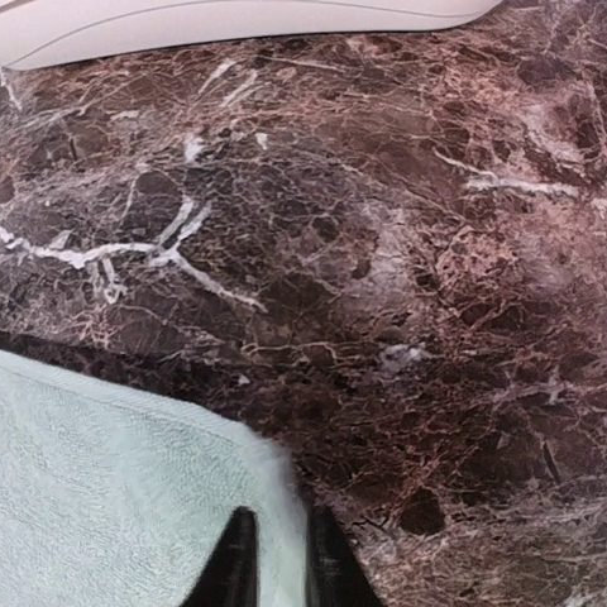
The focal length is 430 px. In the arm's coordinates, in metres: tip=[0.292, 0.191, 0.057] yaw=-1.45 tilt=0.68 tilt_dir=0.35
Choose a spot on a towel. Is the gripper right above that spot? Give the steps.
Towel: pixel (48, 486)
Spot straight below the gripper: (308, 484)
Error right in the picture ≈ -0.112 m
Error up in the picture ≈ -0.013 m
Picture right, in the arm's axes = (cos(yaw), sin(yaw)) = (cos(-1.45), sin(-1.45)) = (0.121, -0.993)
Picture up, in the arm's axes = (-sin(yaw), cos(yaw)) = (0.993, 0.121)
Move = error right × picture right + error up × picture up = -0.112 × (0.121, -0.993) + (-0.013) × (0.993, 0.121) = (-0.026, 0.110) m
New position = tip + move = (0.292, 0.191) + (-0.026, 0.110) = (0.266, 0.301) m
Distance to move = √((-0.026)² + 0.110²) = 0.113 m
Lined up (within 0.02 m)? 0.113 ≥ 0.02, so no
